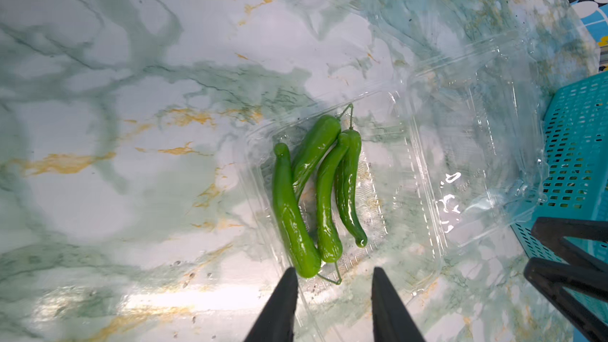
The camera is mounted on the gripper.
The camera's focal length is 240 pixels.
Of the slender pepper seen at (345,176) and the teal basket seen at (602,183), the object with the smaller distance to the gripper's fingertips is the slender pepper.
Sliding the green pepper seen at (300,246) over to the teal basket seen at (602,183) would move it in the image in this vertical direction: up.
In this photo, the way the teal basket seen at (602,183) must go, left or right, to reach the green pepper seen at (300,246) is left.
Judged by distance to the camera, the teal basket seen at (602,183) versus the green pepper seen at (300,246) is farther.
